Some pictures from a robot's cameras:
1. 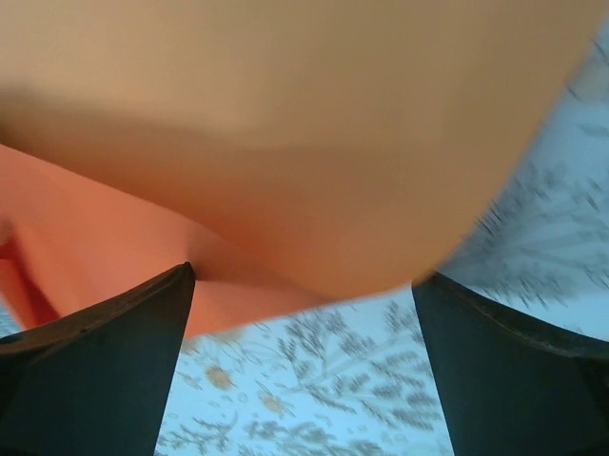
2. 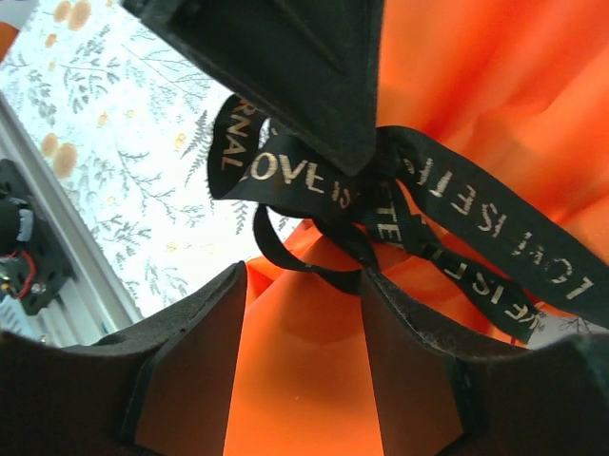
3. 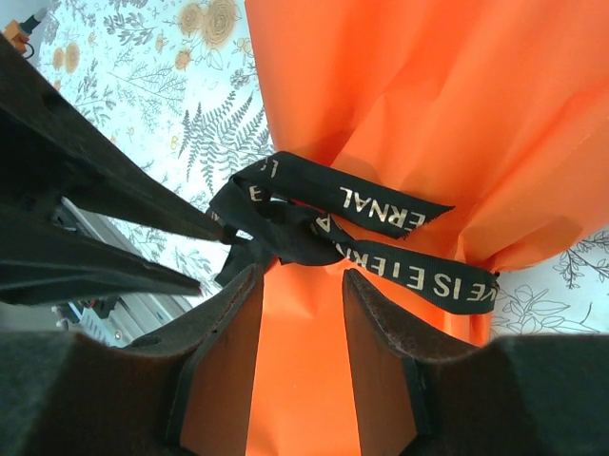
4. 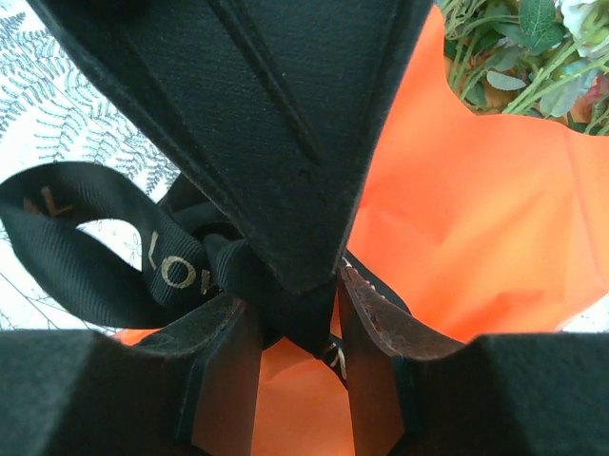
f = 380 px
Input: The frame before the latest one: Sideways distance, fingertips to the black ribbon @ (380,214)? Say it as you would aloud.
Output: Right four centimetres.
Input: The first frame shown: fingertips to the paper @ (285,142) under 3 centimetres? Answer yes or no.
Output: No.
